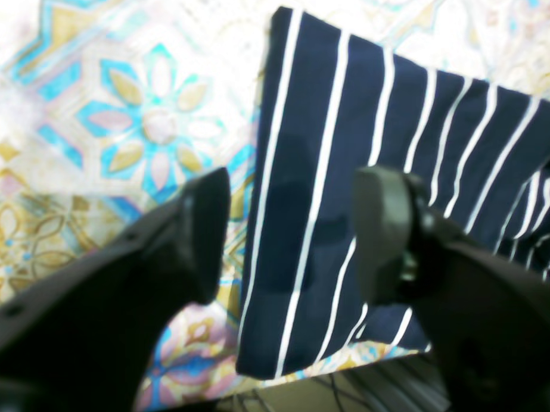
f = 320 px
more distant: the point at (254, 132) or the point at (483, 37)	The point at (483, 37).
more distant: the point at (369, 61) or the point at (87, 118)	The point at (369, 61).
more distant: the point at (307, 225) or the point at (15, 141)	The point at (307, 225).
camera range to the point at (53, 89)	151 mm.
